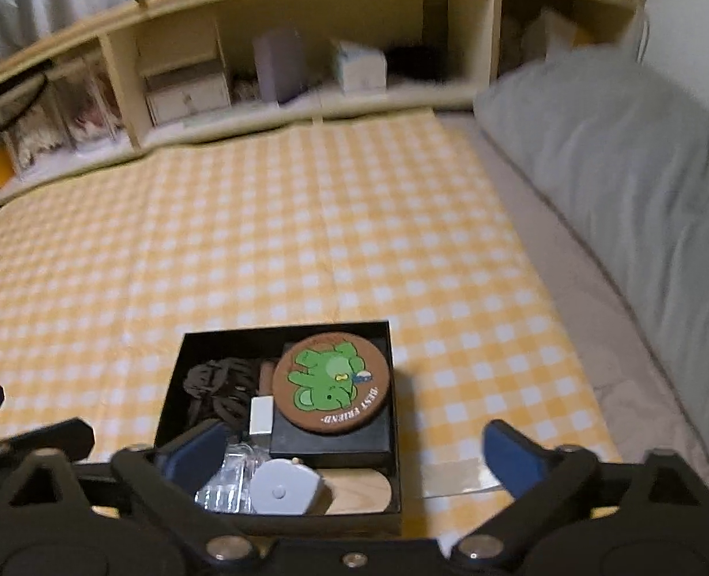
the point at (306, 97) z distance from camera:
81 centimeters
the point at (630, 241) z distance from camera:
42 centimeters
the point at (472, 233) z distance from camera:
55 centimeters
the point at (486, 354) z distance from camera:
42 centimeters
the point at (594, 146) z distance from camera:
50 centimeters
the point at (244, 85) z distance from camera:
82 centimeters
camera range to the point at (282, 110):
77 centimeters
